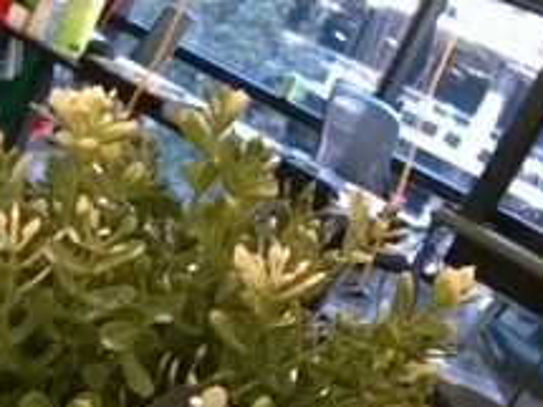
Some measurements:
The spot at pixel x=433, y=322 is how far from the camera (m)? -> 0.19 meters
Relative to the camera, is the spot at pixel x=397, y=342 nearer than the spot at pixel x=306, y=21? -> yes
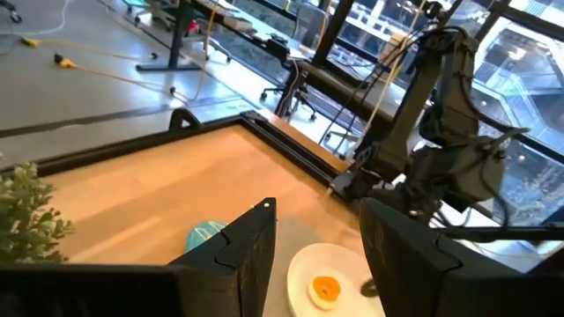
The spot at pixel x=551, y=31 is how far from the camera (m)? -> 2.76 meters
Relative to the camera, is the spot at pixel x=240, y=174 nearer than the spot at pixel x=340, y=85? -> yes
